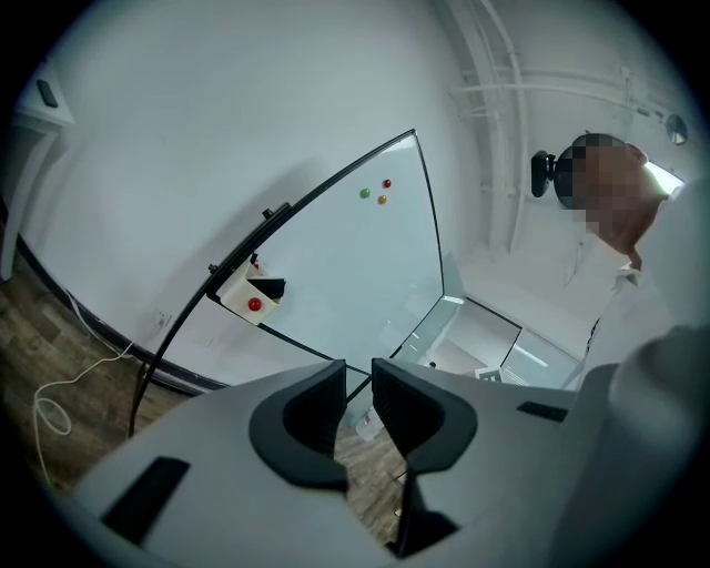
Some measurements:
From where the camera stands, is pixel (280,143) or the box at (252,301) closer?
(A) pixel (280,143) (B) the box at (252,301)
B
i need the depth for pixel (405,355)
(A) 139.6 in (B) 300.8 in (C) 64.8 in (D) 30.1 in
C
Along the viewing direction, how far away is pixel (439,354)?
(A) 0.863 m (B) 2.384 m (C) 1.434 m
B
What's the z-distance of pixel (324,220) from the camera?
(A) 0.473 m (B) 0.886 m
A
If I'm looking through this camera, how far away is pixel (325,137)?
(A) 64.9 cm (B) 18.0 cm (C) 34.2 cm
A
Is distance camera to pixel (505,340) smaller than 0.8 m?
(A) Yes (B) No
B
